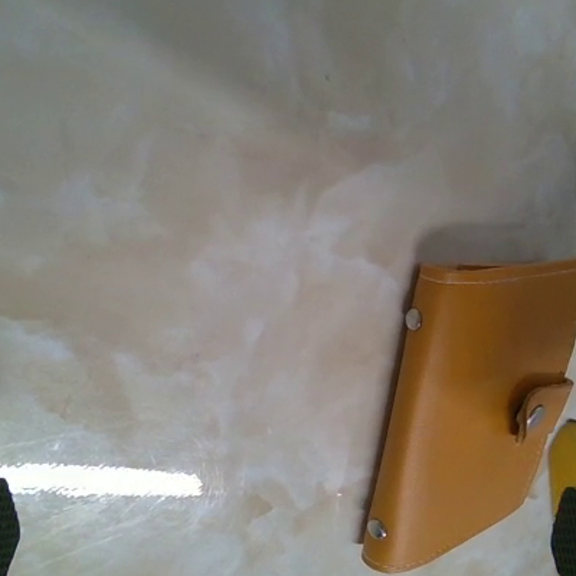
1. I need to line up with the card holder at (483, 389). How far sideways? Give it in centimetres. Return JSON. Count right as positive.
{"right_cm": 6.2}
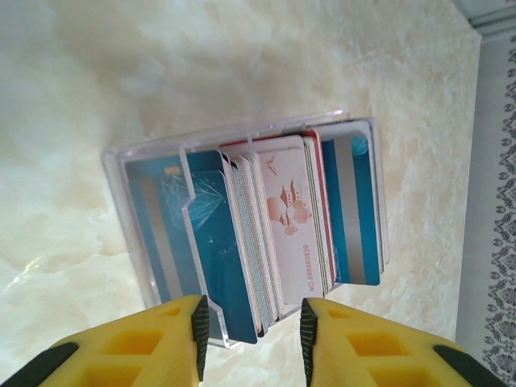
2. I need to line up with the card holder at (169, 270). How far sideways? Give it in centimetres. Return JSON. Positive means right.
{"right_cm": -4.3}
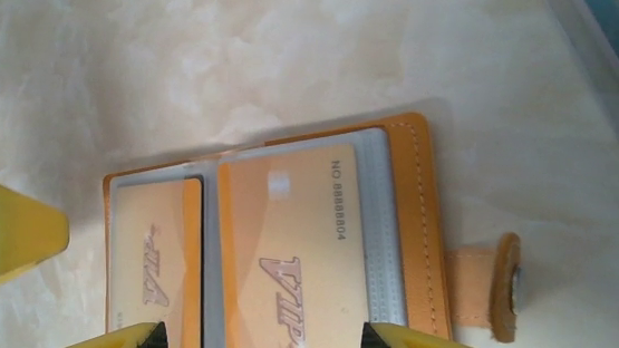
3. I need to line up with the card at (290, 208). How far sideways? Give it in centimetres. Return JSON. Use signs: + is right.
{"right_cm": 0.9}
